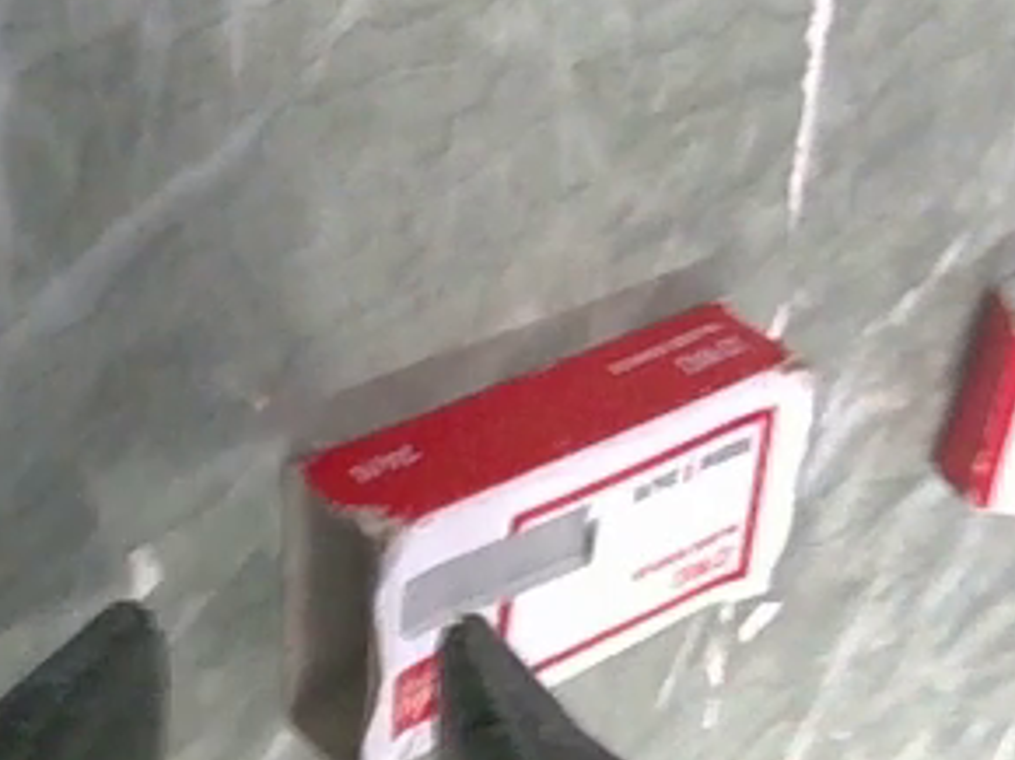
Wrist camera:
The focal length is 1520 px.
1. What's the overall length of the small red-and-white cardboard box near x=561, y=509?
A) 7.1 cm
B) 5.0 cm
A
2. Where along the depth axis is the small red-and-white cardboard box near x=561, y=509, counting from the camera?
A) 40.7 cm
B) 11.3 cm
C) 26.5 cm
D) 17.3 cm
D
